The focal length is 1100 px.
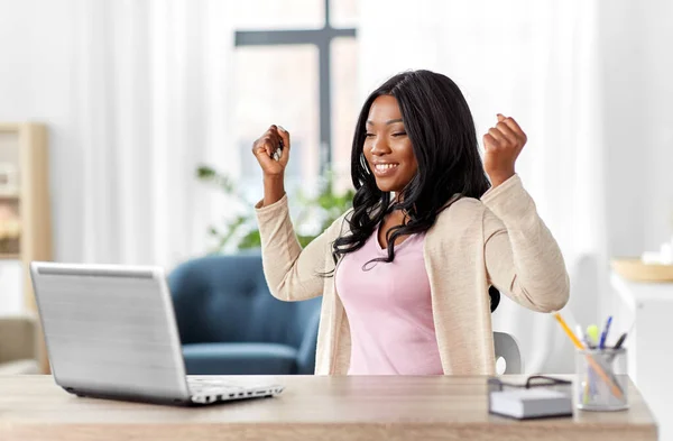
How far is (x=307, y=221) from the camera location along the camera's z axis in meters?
5.41

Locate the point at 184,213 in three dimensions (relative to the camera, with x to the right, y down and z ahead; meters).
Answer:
(-0.77, -0.03, 5.55)

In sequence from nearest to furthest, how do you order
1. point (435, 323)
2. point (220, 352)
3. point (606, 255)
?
point (435, 323) → point (220, 352) → point (606, 255)

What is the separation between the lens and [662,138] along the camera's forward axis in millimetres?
5289

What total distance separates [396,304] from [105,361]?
648 millimetres

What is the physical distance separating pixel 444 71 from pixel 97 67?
1.77 m

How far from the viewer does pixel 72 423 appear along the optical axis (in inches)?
62.7

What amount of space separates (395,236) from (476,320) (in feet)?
0.77

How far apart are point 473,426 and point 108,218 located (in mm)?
4350

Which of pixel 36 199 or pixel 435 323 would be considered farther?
pixel 36 199

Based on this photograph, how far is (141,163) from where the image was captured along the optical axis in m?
5.59

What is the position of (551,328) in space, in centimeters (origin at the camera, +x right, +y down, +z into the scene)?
(103, 52, 526)

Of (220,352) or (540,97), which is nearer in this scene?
(220,352)

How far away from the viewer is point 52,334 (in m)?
1.81

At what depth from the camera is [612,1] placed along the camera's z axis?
532cm

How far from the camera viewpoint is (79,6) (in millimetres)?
5645

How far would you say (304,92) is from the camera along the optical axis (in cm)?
587

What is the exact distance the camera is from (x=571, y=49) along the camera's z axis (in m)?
5.27

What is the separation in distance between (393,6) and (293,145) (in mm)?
935

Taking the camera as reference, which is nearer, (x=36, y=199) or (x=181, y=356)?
(x=181, y=356)

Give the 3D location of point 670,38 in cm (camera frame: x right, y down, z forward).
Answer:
(160, -87, 527)

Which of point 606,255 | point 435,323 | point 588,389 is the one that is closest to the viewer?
point 588,389

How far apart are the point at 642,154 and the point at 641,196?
0.21m
